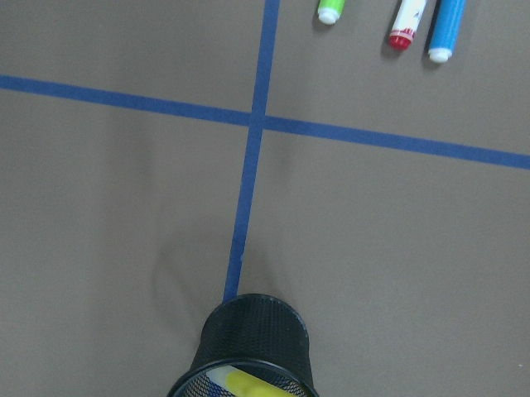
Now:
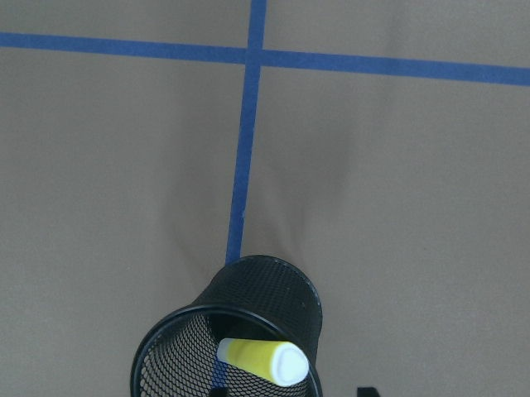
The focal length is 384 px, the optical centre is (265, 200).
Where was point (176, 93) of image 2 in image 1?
[183, 148]
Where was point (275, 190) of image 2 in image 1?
[271, 238]
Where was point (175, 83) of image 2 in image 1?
[182, 138]
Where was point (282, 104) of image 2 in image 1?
[281, 164]
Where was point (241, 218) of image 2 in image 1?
[239, 262]
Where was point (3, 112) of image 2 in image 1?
out of view
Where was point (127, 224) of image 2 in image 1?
[129, 265]
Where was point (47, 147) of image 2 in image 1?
[47, 190]
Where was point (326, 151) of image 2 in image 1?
[317, 206]
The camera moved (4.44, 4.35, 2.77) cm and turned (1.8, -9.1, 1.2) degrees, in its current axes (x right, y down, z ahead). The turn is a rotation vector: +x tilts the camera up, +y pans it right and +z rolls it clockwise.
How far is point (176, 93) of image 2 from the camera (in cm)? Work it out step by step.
Same point in image 1: (183, 148)
Lens distortion: small
Without the rotation = (183, 148) rotated by (-1.8, 9.1, -1.2) degrees = (244, 162)
Shift in y = 162 − 93 = 69 px
Pixels from centre = 162 − 200 = -38 px
Depth = (focal length × move down − pixels from centre × move ahead) / shift = (384 × 4.35 − (-38) × 2.77) / 69 = (1670.4 − (-105.26)) / 69 = 1775.66 / 69 = 25.7 cm
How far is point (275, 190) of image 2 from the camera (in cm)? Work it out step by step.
Same point in image 1: (271, 238)
Lens distortion: small
Without the rotation = (271, 238) rotated by (-1.8, 9.1, -1.2) degrees = (334, 250)
Shift in y = 250 − 190 = 60 px
Pixels from centre = 250 − 200 = 50 px
Depth = (focal length × move down − pixels from centre × move ahead) / shift = (384 × 4.35 − 50 × 2.77) / 60 = (1670.4 − 138.5) / 60 = 1531.9 / 60 = 25.5 cm
